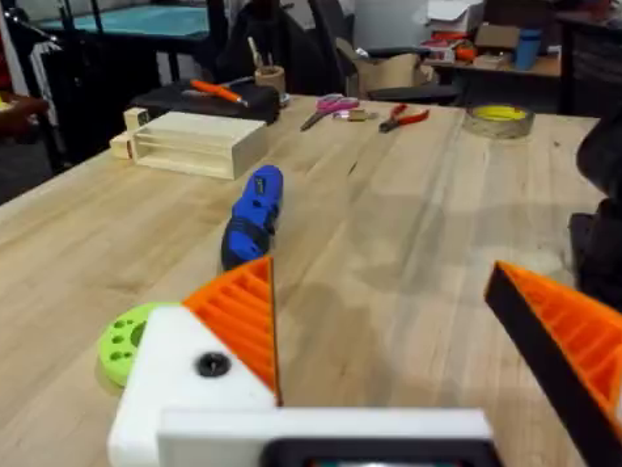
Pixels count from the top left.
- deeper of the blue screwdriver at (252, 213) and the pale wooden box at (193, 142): The pale wooden box
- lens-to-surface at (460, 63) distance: 193.0 cm
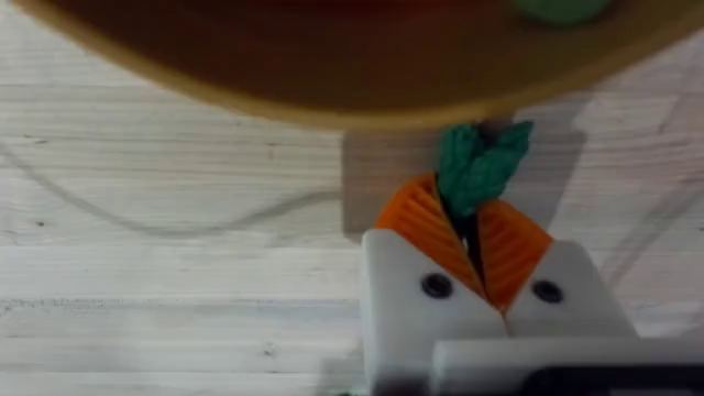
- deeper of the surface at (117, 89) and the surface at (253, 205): The surface at (253, 205)
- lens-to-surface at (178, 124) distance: 17.3 cm
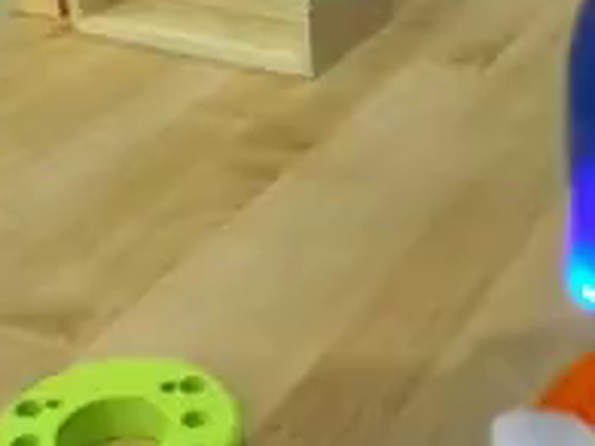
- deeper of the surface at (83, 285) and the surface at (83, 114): The surface at (83, 114)
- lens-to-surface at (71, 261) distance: 52.9 cm
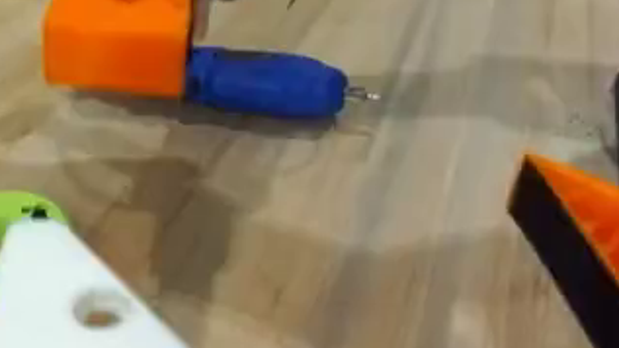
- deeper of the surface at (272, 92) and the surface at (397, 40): The surface at (397, 40)
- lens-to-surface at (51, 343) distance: 12.5 cm
